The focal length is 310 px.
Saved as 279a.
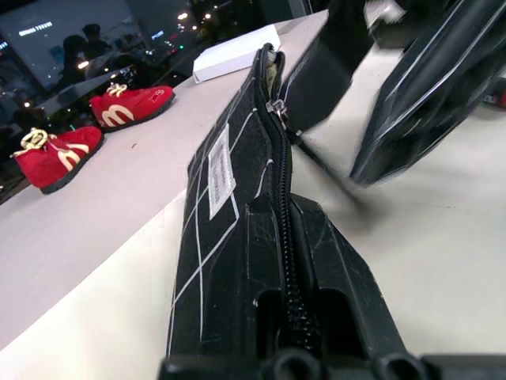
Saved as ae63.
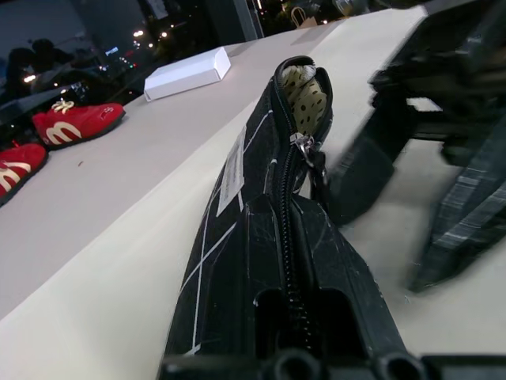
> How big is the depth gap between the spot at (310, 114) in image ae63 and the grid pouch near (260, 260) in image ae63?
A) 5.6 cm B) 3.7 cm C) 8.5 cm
C
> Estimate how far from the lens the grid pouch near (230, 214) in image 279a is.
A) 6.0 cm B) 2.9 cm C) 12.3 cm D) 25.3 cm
C
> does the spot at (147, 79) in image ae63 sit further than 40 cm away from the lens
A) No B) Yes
B
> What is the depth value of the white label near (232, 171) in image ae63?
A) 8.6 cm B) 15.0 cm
B
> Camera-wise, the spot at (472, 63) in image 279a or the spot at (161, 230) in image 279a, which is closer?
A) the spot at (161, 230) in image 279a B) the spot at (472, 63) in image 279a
B
